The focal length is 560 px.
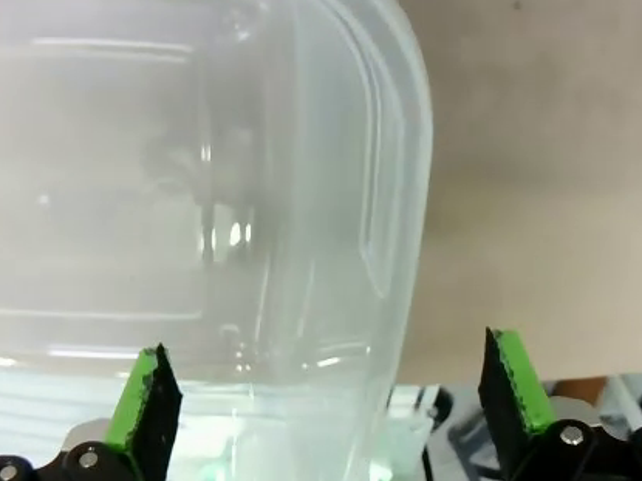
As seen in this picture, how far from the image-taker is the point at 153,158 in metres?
0.185

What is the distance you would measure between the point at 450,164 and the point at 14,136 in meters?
0.157

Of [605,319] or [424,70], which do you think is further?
[605,319]

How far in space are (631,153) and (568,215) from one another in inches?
1.47

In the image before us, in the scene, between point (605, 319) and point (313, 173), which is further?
point (605, 319)

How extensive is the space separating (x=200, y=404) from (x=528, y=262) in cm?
16.1

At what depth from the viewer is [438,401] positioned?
0.494 m

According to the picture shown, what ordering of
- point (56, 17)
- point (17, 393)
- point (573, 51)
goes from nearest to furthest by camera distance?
point (56, 17) < point (573, 51) < point (17, 393)

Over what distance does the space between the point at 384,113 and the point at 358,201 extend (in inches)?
1.35

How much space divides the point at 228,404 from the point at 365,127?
5.70 inches

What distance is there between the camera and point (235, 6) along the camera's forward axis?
16.1 centimetres

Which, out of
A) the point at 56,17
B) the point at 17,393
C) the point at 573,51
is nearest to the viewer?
the point at 56,17

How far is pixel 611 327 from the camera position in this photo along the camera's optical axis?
0.255 m

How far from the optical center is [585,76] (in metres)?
0.183

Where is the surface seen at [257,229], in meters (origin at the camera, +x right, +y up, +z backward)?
(-0.023, 0.004, -0.205)

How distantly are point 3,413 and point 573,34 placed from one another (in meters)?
0.310

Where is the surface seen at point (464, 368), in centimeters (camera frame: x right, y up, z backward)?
(6.9, -6.2, -25.8)

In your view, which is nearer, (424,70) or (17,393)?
(424,70)

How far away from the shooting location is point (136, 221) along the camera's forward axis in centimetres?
19.8

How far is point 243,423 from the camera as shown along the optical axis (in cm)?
25.9

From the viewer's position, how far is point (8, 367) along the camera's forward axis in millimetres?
233

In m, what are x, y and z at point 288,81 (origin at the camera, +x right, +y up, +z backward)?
(-0.010, 0.051, -0.176)

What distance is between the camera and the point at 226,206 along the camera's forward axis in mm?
198
